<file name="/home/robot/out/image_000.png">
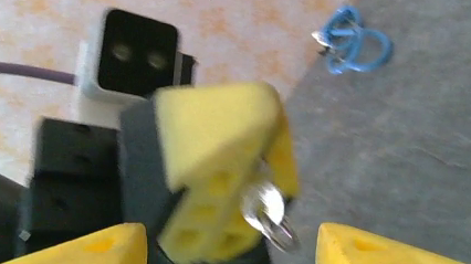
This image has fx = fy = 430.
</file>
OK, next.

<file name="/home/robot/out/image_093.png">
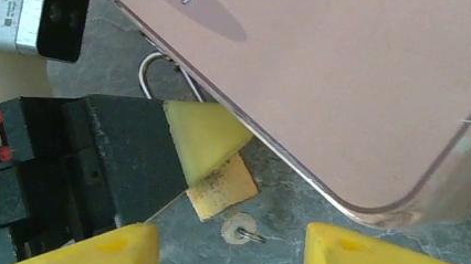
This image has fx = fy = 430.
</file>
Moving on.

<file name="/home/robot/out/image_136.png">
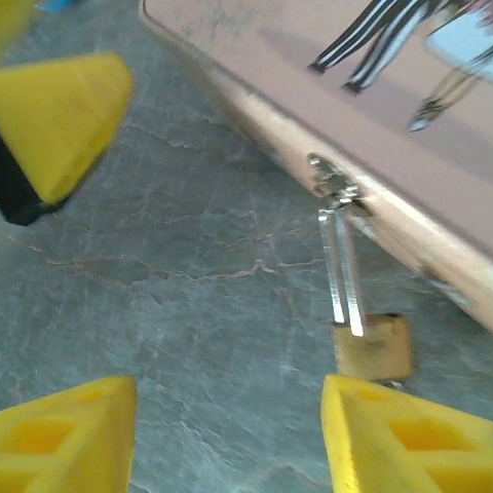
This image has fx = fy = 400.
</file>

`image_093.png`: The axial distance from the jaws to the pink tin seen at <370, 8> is 2.0 inches.
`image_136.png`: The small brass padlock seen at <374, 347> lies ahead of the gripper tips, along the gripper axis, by 2.3 inches.
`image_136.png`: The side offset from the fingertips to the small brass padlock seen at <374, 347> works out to 2.3 inches to the right.
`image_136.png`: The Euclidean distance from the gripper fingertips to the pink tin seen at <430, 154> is 3.2 inches.
